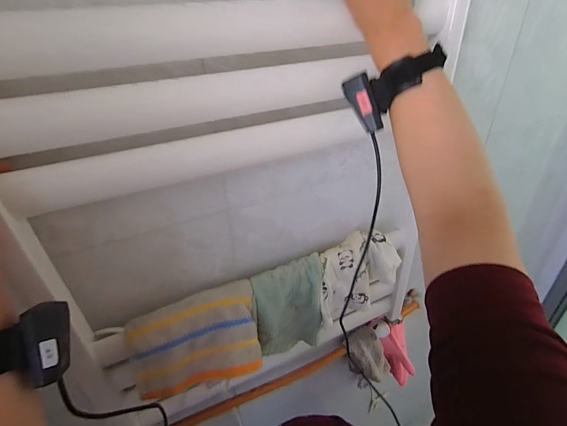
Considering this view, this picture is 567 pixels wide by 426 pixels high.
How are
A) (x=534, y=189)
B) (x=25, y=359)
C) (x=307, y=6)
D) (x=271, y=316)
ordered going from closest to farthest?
(x=25, y=359) < (x=307, y=6) < (x=271, y=316) < (x=534, y=189)

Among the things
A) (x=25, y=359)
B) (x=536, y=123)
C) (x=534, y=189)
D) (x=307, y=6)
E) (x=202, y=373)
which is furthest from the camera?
(x=534, y=189)

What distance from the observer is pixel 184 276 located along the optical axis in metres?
0.510

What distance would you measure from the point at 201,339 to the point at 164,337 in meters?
0.052

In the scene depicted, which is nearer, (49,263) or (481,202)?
(481,202)

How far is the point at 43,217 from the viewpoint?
0.370 metres

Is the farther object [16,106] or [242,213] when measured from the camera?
[242,213]

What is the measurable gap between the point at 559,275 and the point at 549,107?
0.723 meters

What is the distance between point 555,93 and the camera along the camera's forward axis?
709 mm

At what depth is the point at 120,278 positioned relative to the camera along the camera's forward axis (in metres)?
0.457

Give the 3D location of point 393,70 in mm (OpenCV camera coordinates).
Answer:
(118, -153, 336)

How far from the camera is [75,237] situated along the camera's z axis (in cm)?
40.3

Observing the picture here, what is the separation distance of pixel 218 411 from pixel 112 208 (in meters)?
0.487

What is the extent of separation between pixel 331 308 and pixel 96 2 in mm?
543

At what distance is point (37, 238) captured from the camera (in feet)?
1.190

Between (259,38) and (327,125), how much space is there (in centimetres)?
16.6

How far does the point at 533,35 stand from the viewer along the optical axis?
0.580 m

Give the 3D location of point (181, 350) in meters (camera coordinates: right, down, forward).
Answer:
(-0.148, 0.198, 0.451)

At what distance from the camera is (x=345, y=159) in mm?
538

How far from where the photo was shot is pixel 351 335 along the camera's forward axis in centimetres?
77.3

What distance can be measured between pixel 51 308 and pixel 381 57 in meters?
0.419

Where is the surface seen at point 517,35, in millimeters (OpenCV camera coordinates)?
(429, -325, 573)
